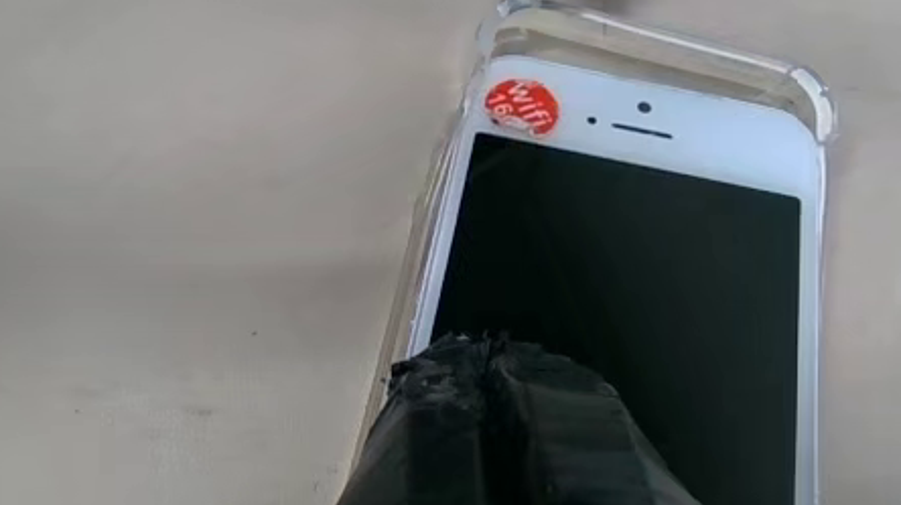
Hey, how wide's the red sticker at (520, 102)? -> 1.1 centimeters.
